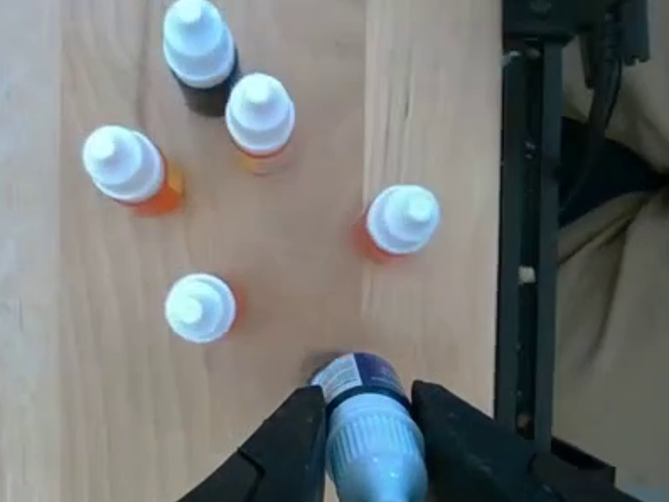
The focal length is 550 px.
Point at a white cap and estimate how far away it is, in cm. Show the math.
Location: (262, 105)
Opposite edges: (260, 74), (260, 154)
Apparent size = 154 - 74 = 80 px
True size ≈ 1.9 cm
Depth = focal length × true size / apparent size = 550 × 1.9 / 80 = 13.1 cm
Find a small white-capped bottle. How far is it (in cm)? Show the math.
Location: (133, 174)
Opposite edges: (110, 196), (156, 147)
Apparent size = √((156 - 110)² + (196 - 147)²) = 67 px
True size ≈ 1.6 cm
Depth = focal length × true size / apparent size = 550 × 1.6 / 67 = 13.1 cm
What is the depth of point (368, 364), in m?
0.110
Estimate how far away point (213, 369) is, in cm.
16.9
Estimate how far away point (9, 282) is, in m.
0.164
